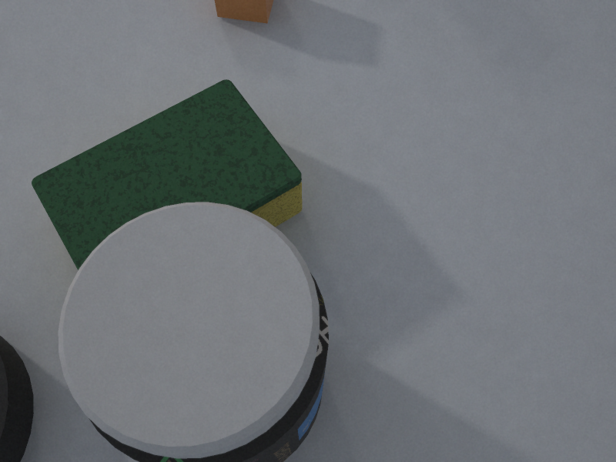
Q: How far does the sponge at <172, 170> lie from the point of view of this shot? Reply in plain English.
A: The depth is 10.4 in.
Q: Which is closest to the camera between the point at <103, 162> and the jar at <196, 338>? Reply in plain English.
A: The jar at <196, 338>, by the look of it.
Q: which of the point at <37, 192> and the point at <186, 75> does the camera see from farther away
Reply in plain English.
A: The point at <186, 75> is the more distant one.
